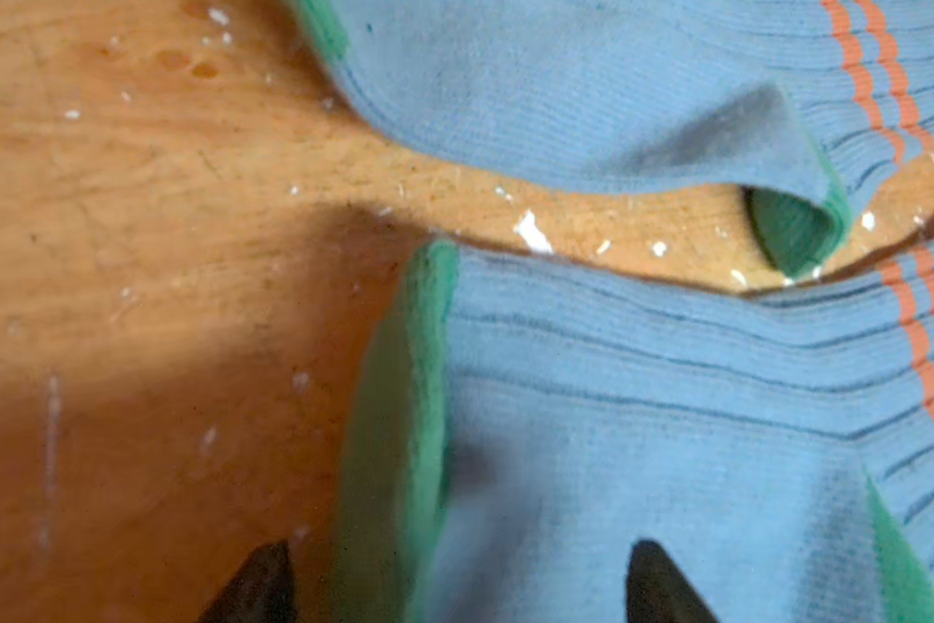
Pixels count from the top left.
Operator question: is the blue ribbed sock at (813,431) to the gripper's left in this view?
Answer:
no
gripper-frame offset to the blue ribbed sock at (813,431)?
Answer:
right: 9.0 cm, down: 2.3 cm and forward: 5.2 cm
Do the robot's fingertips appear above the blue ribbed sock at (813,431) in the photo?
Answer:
no
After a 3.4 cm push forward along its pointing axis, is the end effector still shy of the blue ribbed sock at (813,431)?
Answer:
yes
